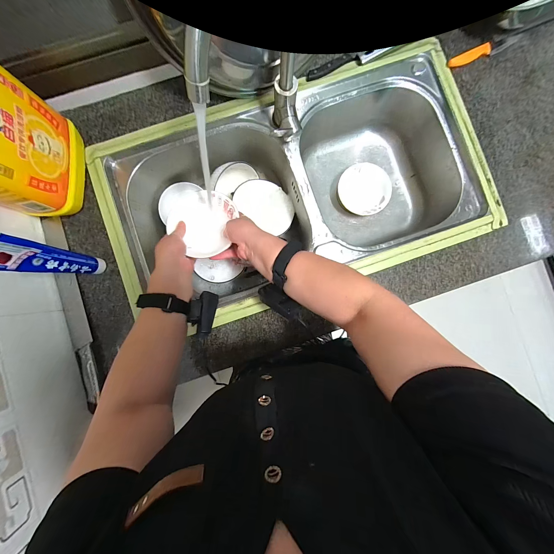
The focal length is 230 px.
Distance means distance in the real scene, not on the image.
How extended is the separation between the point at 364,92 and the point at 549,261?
59.04 inches

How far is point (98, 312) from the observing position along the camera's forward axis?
467mm

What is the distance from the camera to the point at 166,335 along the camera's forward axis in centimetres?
33.0

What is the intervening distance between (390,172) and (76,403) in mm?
881

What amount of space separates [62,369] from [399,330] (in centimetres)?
55.8

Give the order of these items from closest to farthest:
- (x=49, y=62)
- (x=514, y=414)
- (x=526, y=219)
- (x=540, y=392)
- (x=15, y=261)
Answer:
(x=514, y=414)
(x=15, y=261)
(x=49, y=62)
(x=526, y=219)
(x=540, y=392)

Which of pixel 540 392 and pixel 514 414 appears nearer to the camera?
pixel 514 414

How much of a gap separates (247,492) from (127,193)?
55.9cm

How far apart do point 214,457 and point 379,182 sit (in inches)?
26.20

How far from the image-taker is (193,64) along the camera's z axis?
22.1 cm

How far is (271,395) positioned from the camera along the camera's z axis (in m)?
0.23

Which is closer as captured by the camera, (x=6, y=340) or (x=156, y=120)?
(x=6, y=340)

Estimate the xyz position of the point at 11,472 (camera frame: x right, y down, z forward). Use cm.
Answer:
(-35.8, 26.4, 31.5)

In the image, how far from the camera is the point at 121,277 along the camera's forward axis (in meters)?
0.47

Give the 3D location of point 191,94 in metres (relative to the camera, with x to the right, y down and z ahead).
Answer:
(-0.090, -0.191, 0.245)

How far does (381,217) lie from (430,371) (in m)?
0.53

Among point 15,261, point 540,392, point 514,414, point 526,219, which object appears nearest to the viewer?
point 514,414

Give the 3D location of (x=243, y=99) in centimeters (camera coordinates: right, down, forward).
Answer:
(-7.2, -37.8, 49.9)

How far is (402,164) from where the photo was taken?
0.63 meters

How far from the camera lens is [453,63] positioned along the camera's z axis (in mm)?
494

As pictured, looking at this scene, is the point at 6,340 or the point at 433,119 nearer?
the point at 6,340

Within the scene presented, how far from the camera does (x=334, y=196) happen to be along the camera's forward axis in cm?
64.4

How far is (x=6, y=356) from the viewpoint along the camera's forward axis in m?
0.35
